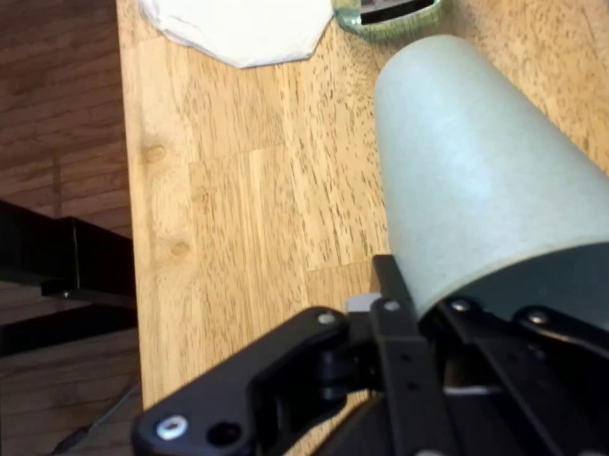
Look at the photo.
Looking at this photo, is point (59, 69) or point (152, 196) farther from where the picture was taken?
That would be point (59, 69).
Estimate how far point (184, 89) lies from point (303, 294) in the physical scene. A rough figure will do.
Close to 6in.
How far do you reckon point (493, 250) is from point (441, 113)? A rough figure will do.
I'd say 2in.
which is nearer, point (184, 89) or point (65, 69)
Point (184, 89) is the nearer one.
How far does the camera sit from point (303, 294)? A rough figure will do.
Point (303, 294) sits about 10in away.
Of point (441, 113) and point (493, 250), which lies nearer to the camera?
Going with point (493, 250).
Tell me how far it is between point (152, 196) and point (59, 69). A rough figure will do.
The distance is about 57in.
